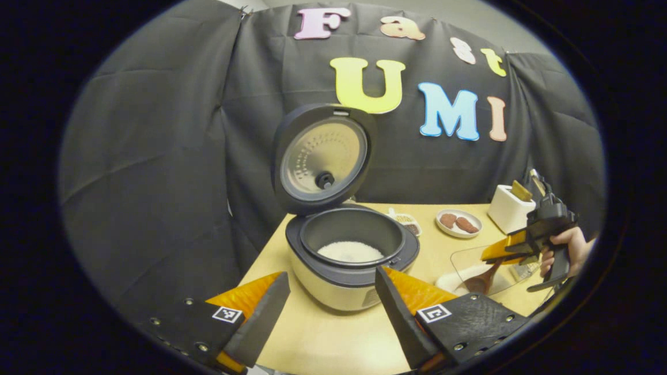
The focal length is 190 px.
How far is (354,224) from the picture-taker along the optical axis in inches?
18.20

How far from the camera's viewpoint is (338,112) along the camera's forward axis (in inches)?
12.17

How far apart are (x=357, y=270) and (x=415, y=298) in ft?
0.639

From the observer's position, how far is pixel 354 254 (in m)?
0.420

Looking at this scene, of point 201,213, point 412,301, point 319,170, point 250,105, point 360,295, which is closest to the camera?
point 412,301

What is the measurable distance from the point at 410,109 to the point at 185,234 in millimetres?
1139

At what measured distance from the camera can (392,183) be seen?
83.6 cm

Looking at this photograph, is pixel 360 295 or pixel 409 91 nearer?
pixel 360 295

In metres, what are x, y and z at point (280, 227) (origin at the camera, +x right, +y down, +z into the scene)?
(-0.192, 0.166, 0.631)

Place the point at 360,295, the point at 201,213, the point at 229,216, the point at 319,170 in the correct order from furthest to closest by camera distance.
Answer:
the point at 229,216, the point at 201,213, the point at 319,170, the point at 360,295

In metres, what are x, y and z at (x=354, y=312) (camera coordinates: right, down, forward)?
(0.045, 0.302, 0.304)

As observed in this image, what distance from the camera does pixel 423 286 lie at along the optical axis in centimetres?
9.7

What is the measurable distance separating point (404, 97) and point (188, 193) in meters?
1.036

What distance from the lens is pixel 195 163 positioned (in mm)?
583

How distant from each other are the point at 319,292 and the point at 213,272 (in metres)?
0.661

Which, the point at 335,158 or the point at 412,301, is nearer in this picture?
the point at 412,301

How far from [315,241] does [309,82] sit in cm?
72.4

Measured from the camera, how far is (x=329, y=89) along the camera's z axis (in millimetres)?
695

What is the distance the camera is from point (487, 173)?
78.7 cm

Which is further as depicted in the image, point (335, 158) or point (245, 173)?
point (245, 173)

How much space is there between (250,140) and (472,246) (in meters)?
1.028

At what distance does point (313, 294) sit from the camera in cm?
31.0

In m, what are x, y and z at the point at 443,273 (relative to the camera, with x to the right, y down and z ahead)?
(0.305, 0.275, 0.392)
